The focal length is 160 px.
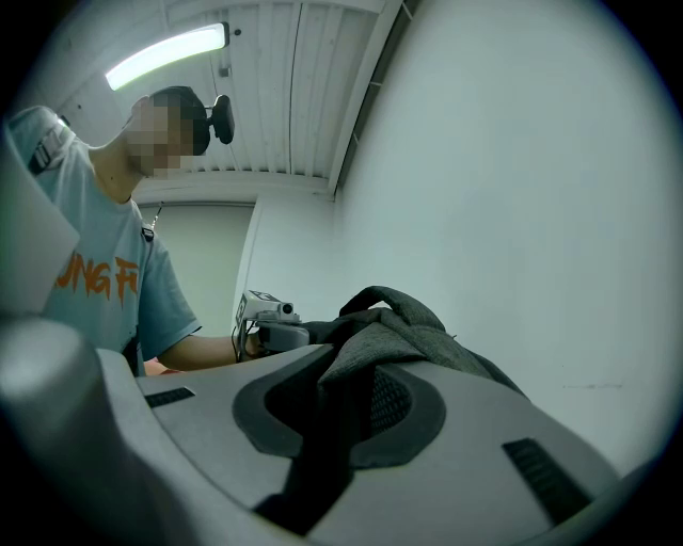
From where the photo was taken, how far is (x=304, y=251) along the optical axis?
177.4 cm

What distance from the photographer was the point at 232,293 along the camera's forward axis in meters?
1.632

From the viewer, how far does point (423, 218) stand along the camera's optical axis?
1.778 ft

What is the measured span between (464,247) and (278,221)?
1.895 meters

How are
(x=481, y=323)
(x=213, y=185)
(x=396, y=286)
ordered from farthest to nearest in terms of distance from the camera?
(x=213, y=185) > (x=396, y=286) > (x=481, y=323)

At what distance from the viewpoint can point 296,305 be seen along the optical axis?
158.0 cm

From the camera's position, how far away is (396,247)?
2.372ft

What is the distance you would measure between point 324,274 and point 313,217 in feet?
2.480

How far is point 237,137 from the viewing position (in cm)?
138.0

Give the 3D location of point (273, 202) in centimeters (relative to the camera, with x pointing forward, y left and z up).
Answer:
(188.5, 87.8, 85.3)

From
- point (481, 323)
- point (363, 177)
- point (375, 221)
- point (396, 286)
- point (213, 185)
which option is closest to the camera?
point (481, 323)

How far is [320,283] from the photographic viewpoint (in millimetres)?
1693

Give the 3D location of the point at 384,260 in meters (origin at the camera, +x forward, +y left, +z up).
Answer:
(0.816, -0.217, 0.042)

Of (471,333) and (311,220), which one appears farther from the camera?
(311,220)

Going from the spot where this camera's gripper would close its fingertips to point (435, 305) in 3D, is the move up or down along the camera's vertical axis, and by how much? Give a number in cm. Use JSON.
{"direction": "down", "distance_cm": 6.0}

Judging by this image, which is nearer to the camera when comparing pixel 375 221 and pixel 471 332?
pixel 471 332

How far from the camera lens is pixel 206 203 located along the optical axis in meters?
1.846

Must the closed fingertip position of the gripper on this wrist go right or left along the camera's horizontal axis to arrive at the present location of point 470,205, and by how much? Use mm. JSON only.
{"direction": "right", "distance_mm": 338}

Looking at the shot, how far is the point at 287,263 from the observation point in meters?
1.693

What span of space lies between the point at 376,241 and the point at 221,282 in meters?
1.800

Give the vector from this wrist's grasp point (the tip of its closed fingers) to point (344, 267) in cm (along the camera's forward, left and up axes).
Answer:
(130.4, -2.1, 6.8)

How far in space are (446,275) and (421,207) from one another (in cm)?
28.4

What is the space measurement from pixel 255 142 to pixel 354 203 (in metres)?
1.498

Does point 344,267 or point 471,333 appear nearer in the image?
point 471,333

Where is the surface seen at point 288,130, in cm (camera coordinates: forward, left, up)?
(143.3, 60.3, 154.9)

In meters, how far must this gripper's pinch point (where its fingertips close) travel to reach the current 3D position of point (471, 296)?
0.393

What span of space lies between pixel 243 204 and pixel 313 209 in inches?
40.21
